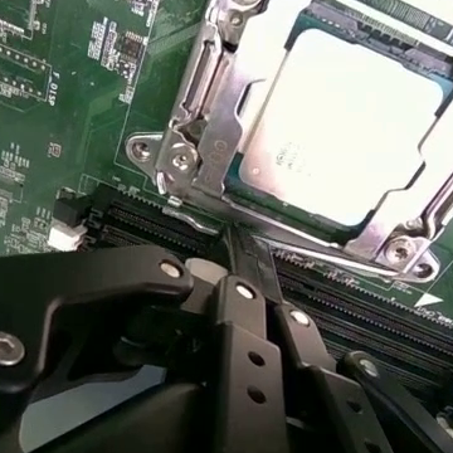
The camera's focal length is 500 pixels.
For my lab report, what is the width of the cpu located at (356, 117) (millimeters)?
~44 mm.
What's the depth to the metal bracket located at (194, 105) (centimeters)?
~13.2 cm.
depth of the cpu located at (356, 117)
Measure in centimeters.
~12.5 cm.
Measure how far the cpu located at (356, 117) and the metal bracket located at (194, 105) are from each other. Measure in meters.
~0.042 m.
